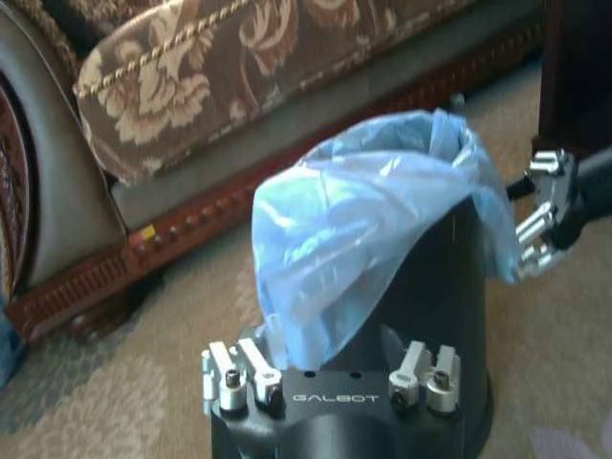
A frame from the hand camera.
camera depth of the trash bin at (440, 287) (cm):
28.2
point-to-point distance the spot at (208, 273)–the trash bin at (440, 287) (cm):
68.1
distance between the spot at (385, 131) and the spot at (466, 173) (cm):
14.8
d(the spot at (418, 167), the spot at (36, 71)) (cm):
72.4
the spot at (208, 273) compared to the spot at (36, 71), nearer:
spot at (36, 71)
